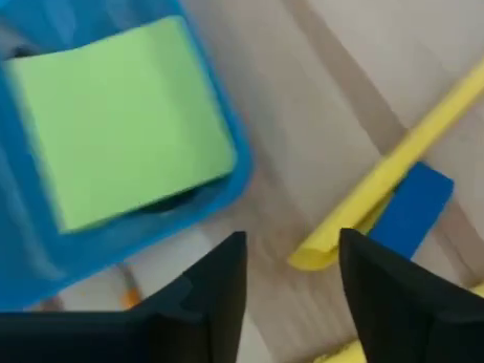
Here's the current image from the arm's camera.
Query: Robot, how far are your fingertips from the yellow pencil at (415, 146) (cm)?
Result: The yellow pencil at (415, 146) lies roughly 7.3 centimeters from the fingertips.
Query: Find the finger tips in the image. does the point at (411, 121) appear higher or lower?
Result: The point at (411, 121) is higher in the image.
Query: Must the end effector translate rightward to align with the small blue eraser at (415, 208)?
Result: Yes
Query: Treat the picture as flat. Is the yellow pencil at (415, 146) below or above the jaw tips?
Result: In the picture, the yellow pencil at (415, 146) is above the jaw tips.
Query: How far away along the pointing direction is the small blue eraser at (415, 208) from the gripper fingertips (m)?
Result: Looking down the gripper's axis, the fingertips are behind the small blue eraser at (415, 208) by 0.034 meters.
